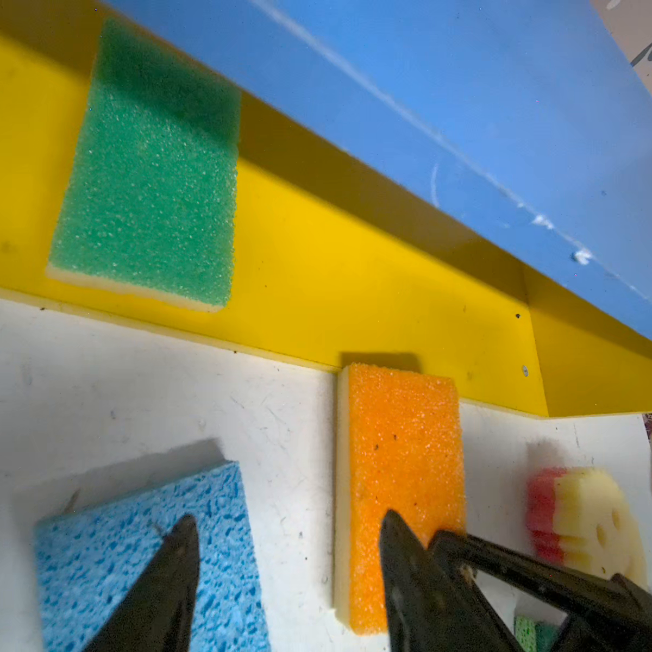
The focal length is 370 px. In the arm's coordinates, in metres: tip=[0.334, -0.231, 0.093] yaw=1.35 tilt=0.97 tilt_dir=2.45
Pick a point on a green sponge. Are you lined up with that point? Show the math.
Green sponge: pixel (152, 181)
Where the gripper would land if it went straight down: (191, 507)
Gap right in the picture ≈ -0.035 m
Gap up in the picture ≈ 0.121 m
Picture right, in the arm's axes = (cos(yaw), sin(yaw)) = (cos(1.35), sin(1.35)) = (0.219, 0.976)
Picture up, in the arm's axes = (-sin(yaw), cos(yaw)) = (-0.976, 0.219)
Move = gap right × picture right + gap up × picture up = -0.035 × (0.219, 0.976) + 0.121 × (-0.976, 0.219) = (-0.126, -0.008) m
Target = tip + move = (0.334, -0.231) + (-0.126, -0.008) = (0.208, -0.239) m
Distance to move = √((-0.126)² + (-0.008)²) = 0.126 m
Lined up (within 0.02 m)? 0.126 ≥ 0.02, so no
